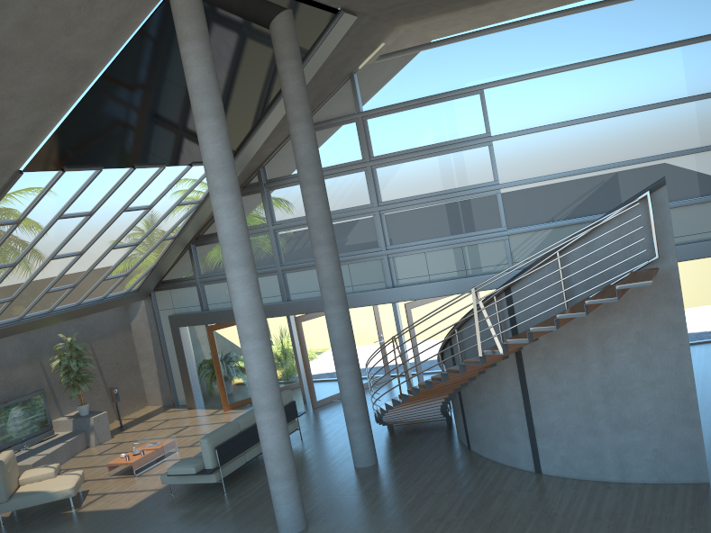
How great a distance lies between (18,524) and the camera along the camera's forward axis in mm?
12761

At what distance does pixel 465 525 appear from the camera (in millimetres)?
9352

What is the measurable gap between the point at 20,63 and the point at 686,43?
10.6m

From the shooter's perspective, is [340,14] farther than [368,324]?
No

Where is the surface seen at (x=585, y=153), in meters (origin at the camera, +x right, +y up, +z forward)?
(4.16, 2.05, 14.35)

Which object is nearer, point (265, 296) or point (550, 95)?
point (550, 95)

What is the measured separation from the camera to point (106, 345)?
1941 centimetres

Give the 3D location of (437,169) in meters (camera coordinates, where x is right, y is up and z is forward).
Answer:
(1.57, 1.85, 15.29)

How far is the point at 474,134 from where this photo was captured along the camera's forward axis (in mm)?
14946

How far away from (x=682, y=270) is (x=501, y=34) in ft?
48.9

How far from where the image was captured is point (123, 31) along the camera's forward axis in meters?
9.88

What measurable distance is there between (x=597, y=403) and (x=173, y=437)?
338 inches

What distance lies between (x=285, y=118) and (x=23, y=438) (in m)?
8.35

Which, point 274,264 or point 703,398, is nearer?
point 703,398

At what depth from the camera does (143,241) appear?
1638 cm

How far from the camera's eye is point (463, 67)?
48.8ft

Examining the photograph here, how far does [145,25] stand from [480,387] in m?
6.51

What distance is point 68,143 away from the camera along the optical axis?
1124cm

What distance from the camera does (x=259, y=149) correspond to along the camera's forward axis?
16.1 m

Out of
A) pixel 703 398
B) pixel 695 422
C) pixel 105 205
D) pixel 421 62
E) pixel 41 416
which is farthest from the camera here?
pixel 41 416

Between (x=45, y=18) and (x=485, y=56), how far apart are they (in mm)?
8313

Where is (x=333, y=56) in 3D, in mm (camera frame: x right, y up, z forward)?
(-381, 3757, 14428)

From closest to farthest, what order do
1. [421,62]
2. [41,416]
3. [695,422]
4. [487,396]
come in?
[695,422]
[487,396]
[421,62]
[41,416]
